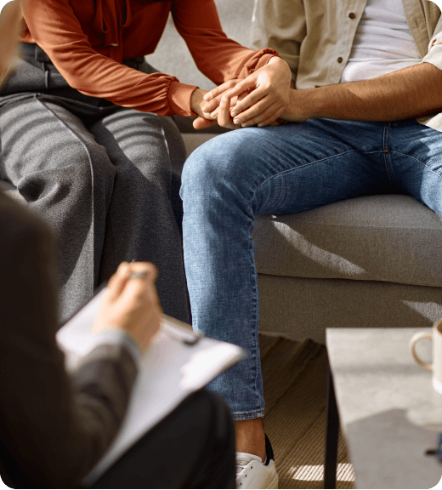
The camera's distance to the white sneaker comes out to 154cm.
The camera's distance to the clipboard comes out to 112cm.
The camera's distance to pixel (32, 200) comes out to 194cm.
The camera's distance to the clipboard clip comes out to 117cm.
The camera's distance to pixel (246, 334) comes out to 160cm.
